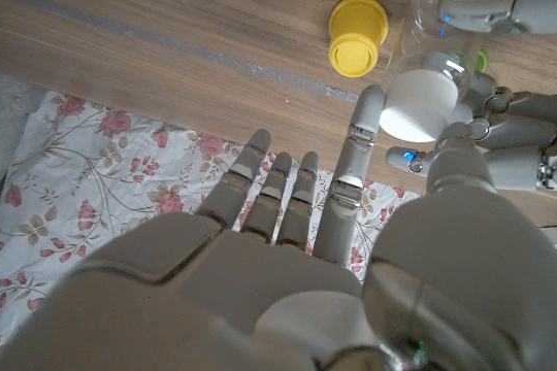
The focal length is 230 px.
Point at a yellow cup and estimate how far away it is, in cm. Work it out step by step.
Pixel: (358, 24)
Endpoints: (330, 39), (384, 39)
Span in pixels = 384 - 330 = 54 px
True span ≈ 4.7 cm
Distance = focal length · true span / span in pixels = 230 · 4.7 / 54 = 20.0 cm
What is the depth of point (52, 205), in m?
0.451
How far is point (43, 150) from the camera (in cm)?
46.6
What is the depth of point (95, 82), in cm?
40.9
